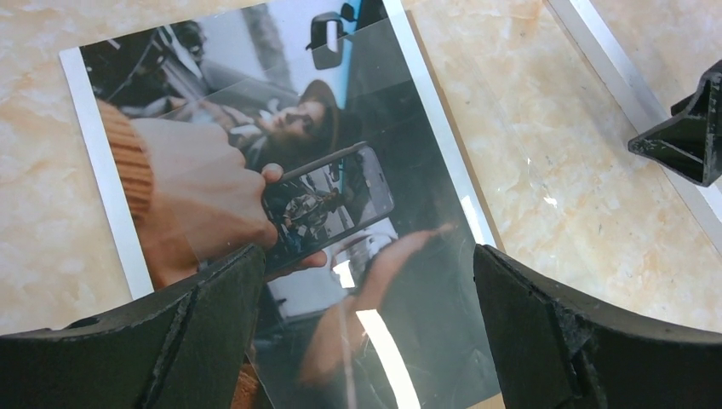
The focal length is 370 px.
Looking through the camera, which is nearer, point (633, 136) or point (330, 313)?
point (330, 313)

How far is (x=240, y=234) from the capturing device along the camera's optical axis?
1.001 ft

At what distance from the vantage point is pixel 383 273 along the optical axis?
1.039 ft

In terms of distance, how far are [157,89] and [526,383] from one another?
1.105ft

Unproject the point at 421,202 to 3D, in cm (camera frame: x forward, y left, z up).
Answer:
(33.0, -4.8, 0.2)

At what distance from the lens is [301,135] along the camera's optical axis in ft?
1.055

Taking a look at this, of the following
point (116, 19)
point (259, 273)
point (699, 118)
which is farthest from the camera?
point (116, 19)

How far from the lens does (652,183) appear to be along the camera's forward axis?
36.9cm

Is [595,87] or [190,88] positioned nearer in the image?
[190,88]

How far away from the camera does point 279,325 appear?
0.299 m

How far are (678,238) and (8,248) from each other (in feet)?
1.950

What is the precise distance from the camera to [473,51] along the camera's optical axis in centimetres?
36.2

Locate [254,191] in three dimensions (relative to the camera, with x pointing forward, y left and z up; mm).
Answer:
(311, 95, 11)

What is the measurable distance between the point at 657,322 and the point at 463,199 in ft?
0.869

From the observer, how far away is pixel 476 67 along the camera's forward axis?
14.16 inches

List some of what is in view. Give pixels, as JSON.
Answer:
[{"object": "clear glossy sheet", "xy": [426, 281]}]

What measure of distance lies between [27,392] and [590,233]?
399 mm

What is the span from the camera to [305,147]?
0.321m
